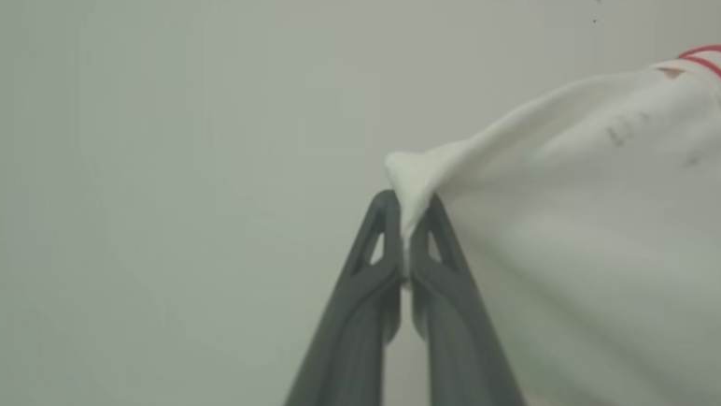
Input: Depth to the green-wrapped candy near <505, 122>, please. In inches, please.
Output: I can't find the green-wrapped candy in this picture.
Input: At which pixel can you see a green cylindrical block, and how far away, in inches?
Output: There isn't a green cylindrical block in this view.
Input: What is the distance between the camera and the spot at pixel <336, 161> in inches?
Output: 13.2 inches, roughly.
